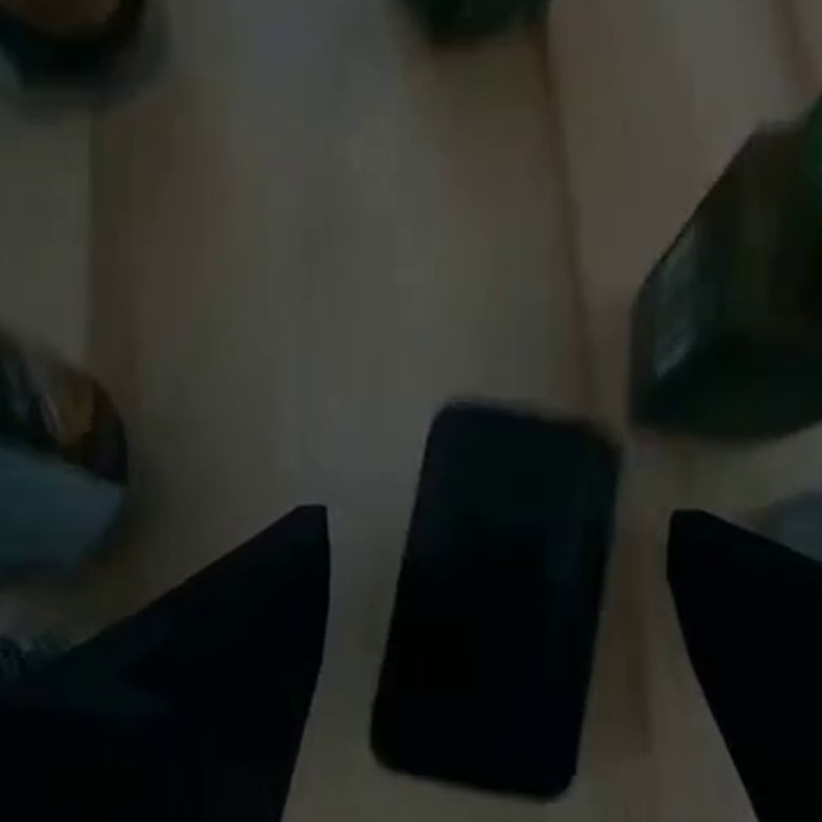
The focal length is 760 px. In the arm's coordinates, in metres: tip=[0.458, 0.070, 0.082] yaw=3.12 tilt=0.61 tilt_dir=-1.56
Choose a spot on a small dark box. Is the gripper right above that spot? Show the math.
Small dark box: pixel (498, 588)
Spot straight below the gripper: (509, 538)
Gap right in the picture ≈ -0.002 m
Gap up in the picture ≈ -0.007 m
Picture right, in the arm's axes = (cos(yaw), sin(yaw)) = (cos(3.12), sin(3.12)) = (-1.000, 0.022)
Picture up, in the arm's axes = (-sin(yaw), cos(yaw)) = (-0.022, -1.000)
Move = gap right × picture right + gap up × picture up = -0.002 × (-1.000, 0.022) + (-0.007) × (-0.022, -1.000) = (0.002, 0.007) m
Target = tip + move = (0.458, 0.070) + (0.002, 0.007) = (0.460, 0.077) m
Distance to move = √(0.002² + 0.007²) = 0.007 m
Lined up (within 0.02 m)? 0.007 < 0.02, so yes
